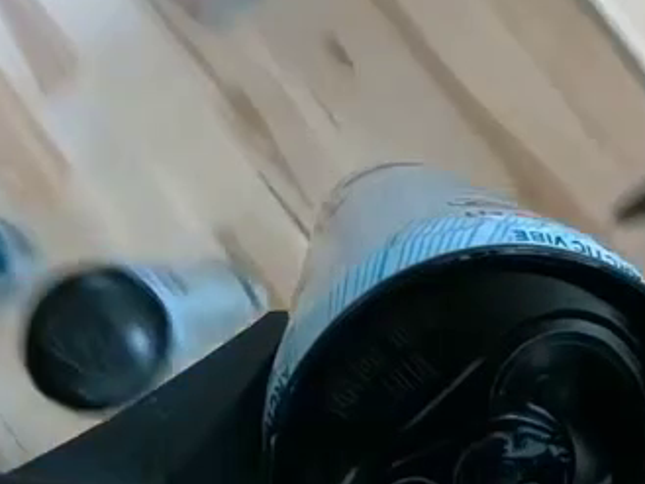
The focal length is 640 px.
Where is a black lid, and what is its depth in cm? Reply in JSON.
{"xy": [99, 328], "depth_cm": 23.0}
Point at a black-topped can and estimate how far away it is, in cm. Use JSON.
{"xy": [491, 430], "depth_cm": 7.3}
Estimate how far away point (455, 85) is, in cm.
39.0
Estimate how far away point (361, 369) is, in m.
0.071
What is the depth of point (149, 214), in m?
0.384
